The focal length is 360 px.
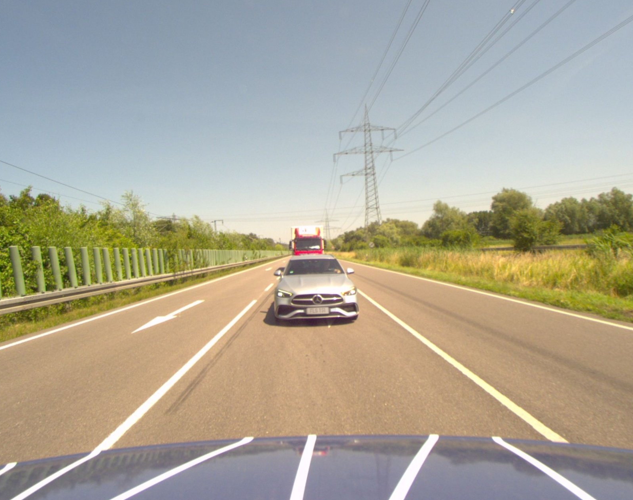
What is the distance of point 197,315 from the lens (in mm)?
9822

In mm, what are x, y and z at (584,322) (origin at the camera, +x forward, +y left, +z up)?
(7757, -5753, -1552)

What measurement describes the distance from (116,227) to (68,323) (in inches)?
441

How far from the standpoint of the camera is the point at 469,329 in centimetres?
733

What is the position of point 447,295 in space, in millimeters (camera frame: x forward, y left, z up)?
(12122, -4404, -1550)

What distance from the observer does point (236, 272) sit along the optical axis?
30605mm

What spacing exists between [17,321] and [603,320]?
13226 mm

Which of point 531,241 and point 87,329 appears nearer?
point 87,329

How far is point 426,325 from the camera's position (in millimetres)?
7696

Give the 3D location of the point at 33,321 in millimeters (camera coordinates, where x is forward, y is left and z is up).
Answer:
(9050, 7196, -1808)

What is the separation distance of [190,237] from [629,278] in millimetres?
30377

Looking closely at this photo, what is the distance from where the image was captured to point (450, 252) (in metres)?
24.3

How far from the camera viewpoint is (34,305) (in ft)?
27.8

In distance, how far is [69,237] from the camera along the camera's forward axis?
12.7m

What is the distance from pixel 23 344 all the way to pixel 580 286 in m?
14.8

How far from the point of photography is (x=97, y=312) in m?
10.7

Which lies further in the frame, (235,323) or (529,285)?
(529,285)

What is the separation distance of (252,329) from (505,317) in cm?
584

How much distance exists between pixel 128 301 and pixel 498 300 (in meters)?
12.3

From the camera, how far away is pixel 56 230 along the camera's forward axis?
1319cm

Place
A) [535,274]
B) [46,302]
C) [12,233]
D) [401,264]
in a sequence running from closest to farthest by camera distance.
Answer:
[46,302] → [12,233] → [535,274] → [401,264]

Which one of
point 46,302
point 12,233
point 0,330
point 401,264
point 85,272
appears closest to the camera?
point 0,330
